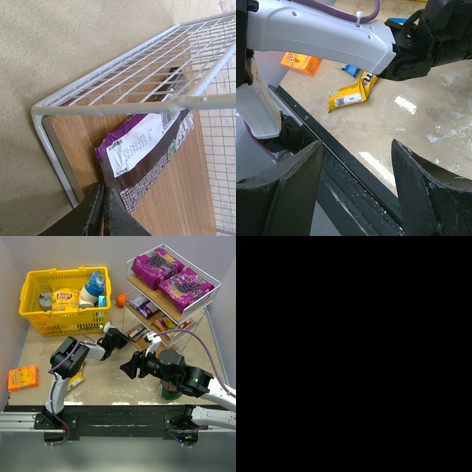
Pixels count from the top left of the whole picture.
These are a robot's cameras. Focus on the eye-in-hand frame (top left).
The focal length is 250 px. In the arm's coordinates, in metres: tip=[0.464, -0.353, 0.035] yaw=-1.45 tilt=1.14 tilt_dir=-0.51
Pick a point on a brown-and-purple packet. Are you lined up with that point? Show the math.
Brown-and-purple packet: at (146, 156)
Where the gripper would land if it went straight down: (81, 189)
Offset right in the image ≈ 0.030 m
Offset up in the image ≈ 0.022 m
Image right, in the arm's axes = (cos(yaw), sin(yaw)) = (cos(-1.45), sin(-1.45)) = (0.121, -0.993)
Image up, in the arm's axes = (-sin(yaw), cos(yaw)) = (0.993, 0.121)
Move = offset right · image right + offset up · image up = 0.030 · (0.121, -0.993) + 0.022 · (0.993, 0.121) = (0.025, -0.027) m
New position = tip + move = (0.464, -0.353) + (0.025, -0.027) = (0.489, -0.380) m
Distance to move = √(0.025² + (-0.027)²) = 0.037 m
Lined up (within 0.02 m)? 0.037 ≥ 0.02, so no
